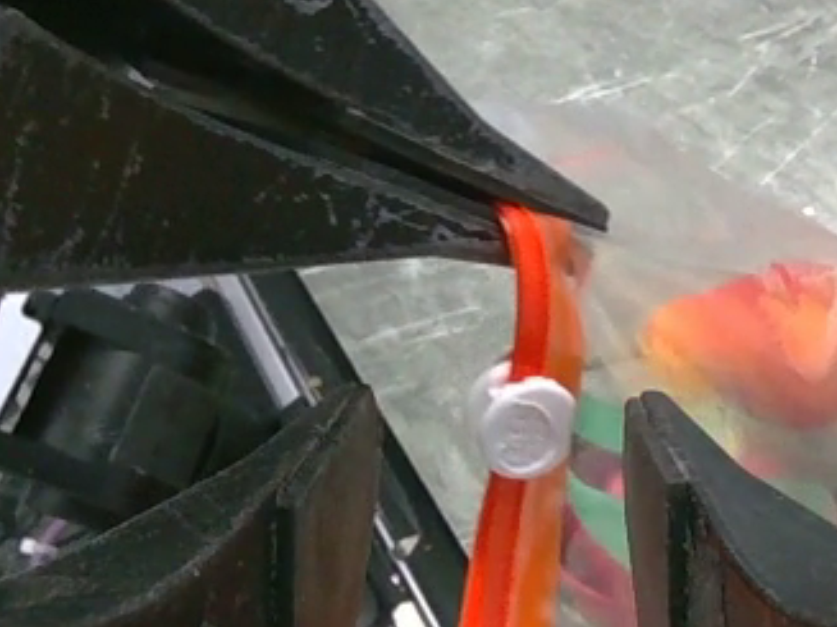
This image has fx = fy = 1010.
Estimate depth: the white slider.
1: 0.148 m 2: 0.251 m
1
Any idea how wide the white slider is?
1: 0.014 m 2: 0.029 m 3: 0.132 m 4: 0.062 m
1
